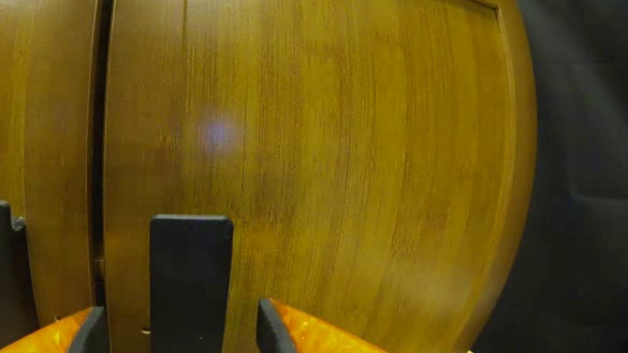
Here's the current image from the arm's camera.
1. how far away is the spot at x=367, y=274 from the camera in this shot
Roughly is fine.
7 inches
2. Find the distance between the spot at x=222, y=126 and the camera. Roughly is fine.
6 inches
3. Give the depth of the spot at x=246, y=83 relative to the camera. Roughly is fine.
6 inches
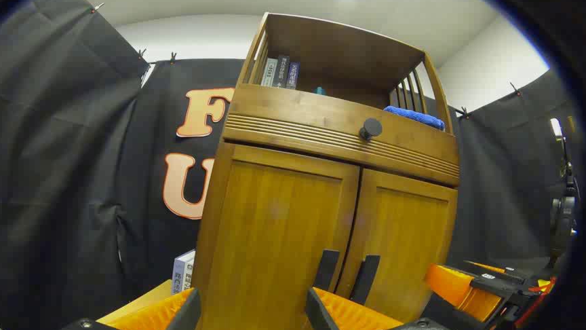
4. how far away is the spot at x=220, y=206 from the camera in this shot
Roughly is fine.
14 inches
5. Find the distance between the spot at x=336, y=240 and the camera. Roughly is fine.
15 inches
6. Give the depth of the spot at x=222, y=208 relative to the camera. Roughly is fine.
14 inches
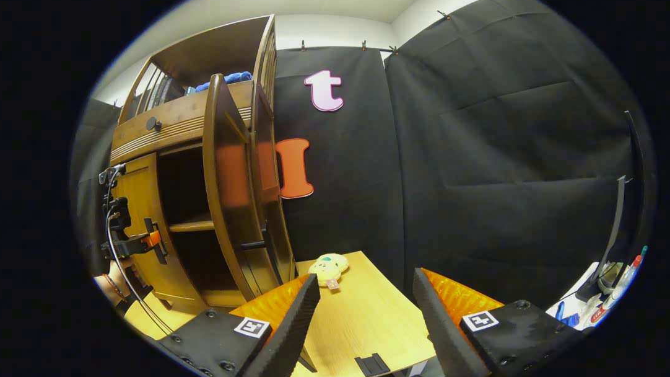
7. how far away is the spot at x=428, y=235 from the camera in this shot
Roughly is fine.
35 inches
8. Find the distance between the spot at x=446, y=229 and the camera. Roughly is fine.
31 inches
9. Give the depth of the spot at x=210, y=186 relative to the camera. Roughly is fine.
6 inches
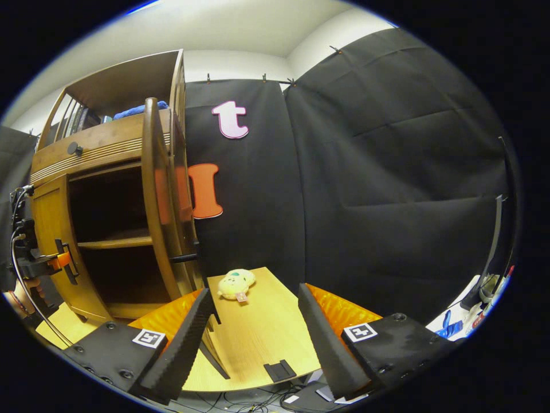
10. how far away is the spot at x=309, y=217 from the camera in this shot
Roughly is fine.
43 inches
11. Find the distance between the spot at x=347, y=315 and the camera. Roughly is fine.
3 inches
12. Give the depth of the spot at x=297, y=138 relative to the camera. Roughly is fine.
43 inches
